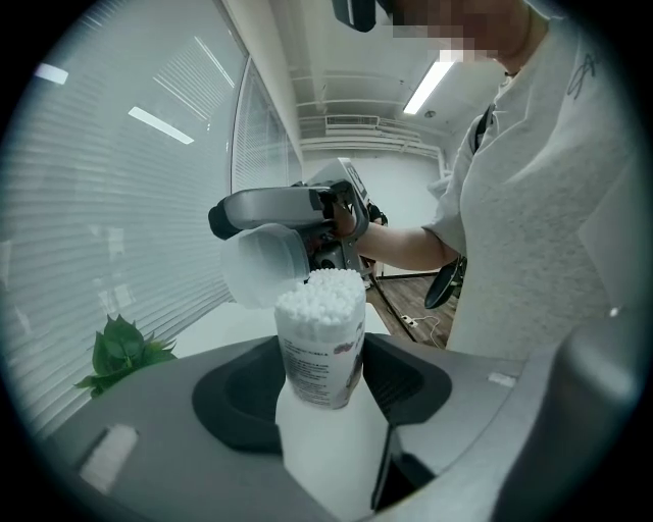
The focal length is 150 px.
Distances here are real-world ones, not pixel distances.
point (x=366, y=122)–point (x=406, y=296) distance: 9 feet
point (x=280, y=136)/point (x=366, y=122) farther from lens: Point (x=366, y=122)
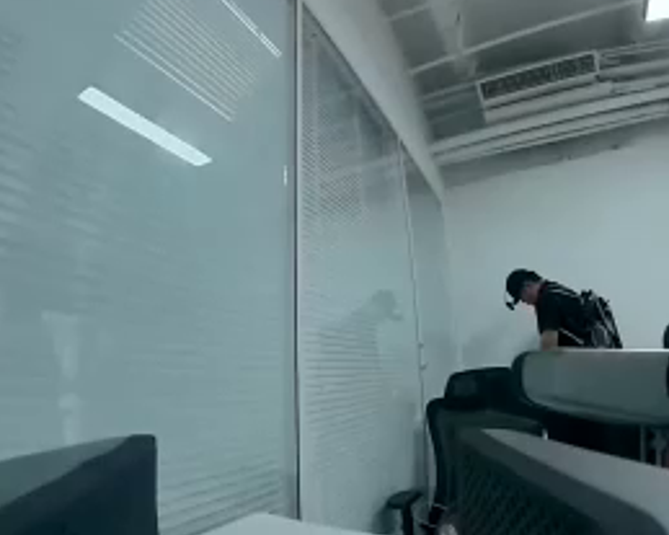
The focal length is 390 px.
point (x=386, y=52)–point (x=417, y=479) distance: 8 feet
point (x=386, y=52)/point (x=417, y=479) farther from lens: Point (x=386, y=52)
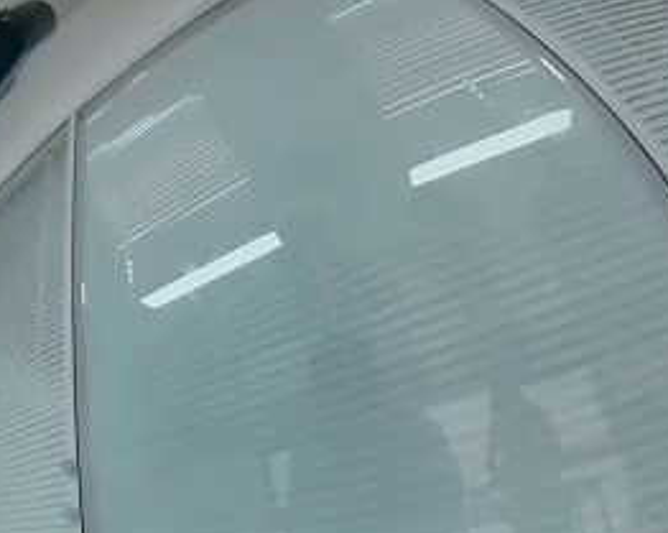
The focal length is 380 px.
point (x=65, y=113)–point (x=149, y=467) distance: 4 feet
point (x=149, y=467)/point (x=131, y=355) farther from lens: Point (x=131, y=355)
